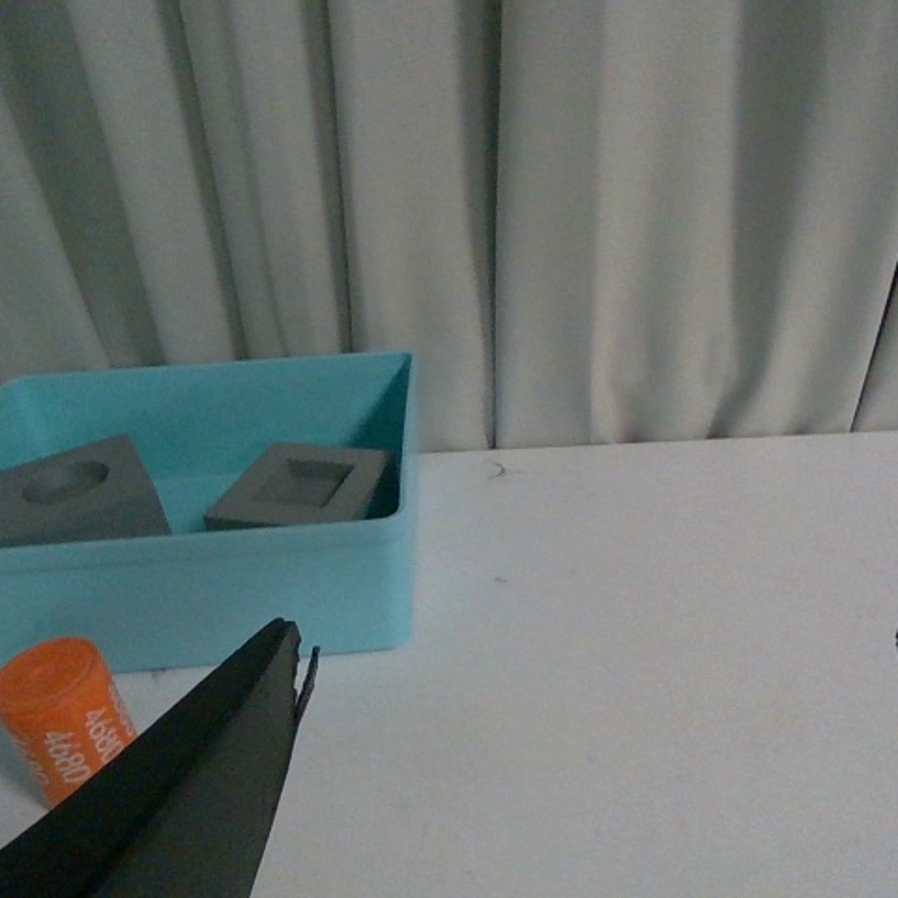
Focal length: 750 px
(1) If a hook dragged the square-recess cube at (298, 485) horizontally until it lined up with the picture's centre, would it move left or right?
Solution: Right
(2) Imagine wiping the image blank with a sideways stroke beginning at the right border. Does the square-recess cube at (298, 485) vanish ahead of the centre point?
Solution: No
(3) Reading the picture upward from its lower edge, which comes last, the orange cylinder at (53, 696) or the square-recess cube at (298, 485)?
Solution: The square-recess cube
